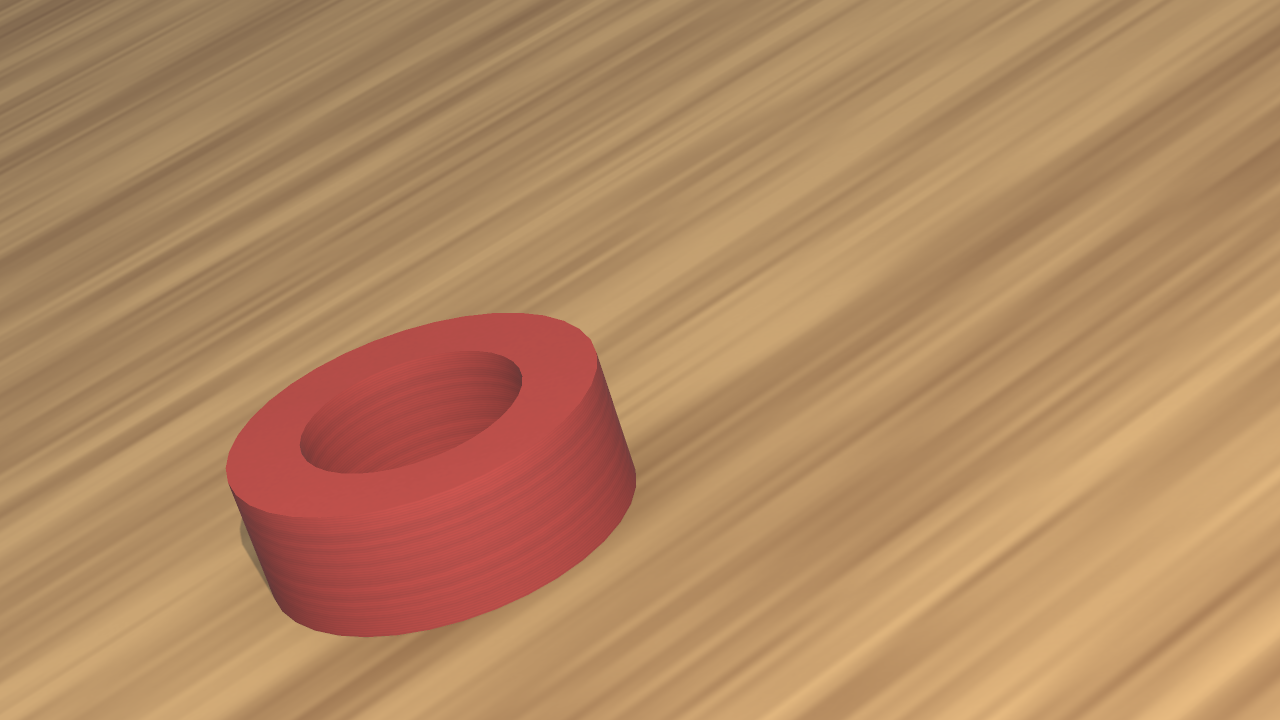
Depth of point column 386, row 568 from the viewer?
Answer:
41.8 cm.
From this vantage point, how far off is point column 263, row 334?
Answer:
That's 52.3 cm.
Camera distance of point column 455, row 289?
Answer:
Maybe 51.6 cm.
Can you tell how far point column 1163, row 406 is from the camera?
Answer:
41.8 cm from the camera.
